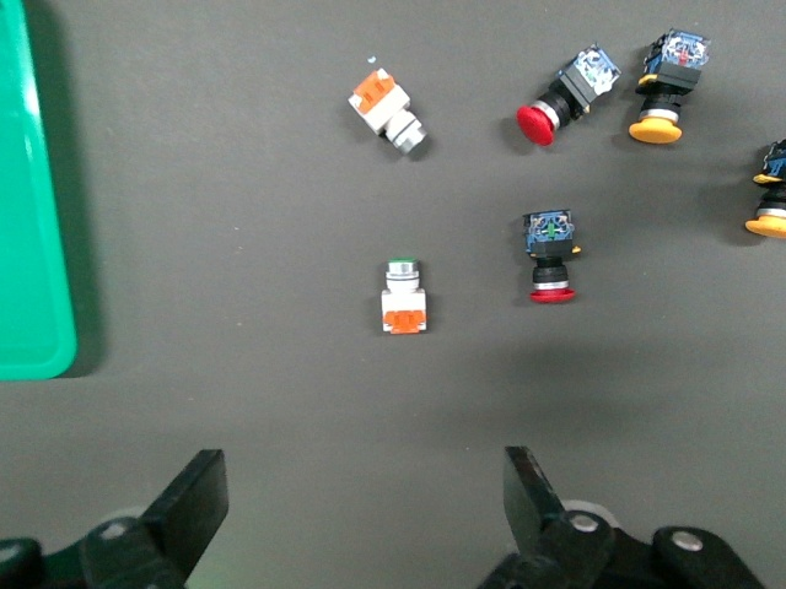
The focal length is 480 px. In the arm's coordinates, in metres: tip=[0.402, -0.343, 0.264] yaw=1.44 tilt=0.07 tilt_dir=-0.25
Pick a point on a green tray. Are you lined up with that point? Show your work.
Green tray: pixel (37, 318)
Where the gripper would land: (387, 326)
Offset right in the image ≈ -0.320 m
Offset up in the image ≈ 0.007 m
Image right, in the arm's axes = (cos(yaw), sin(yaw)) = (cos(1.44), sin(1.44)) = (0.130, 0.991)
Image up, in the arm's axes = (-sin(yaw), cos(yaw)) = (-0.991, 0.130)
Move = offset right * image right + offset up * image up = -0.320 * (0.130, 0.991) + 0.007 * (-0.991, 0.130) = (-0.049, -0.316) m
Target = tip + move = (0.402, -0.343) + (-0.049, -0.316) = (0.353, -0.659) m
Length of the move = sqrt((-0.049)^2 + (-0.316)^2) = 0.320 m
Lined up (within 0.02 m)? 0.320 >= 0.02, so no
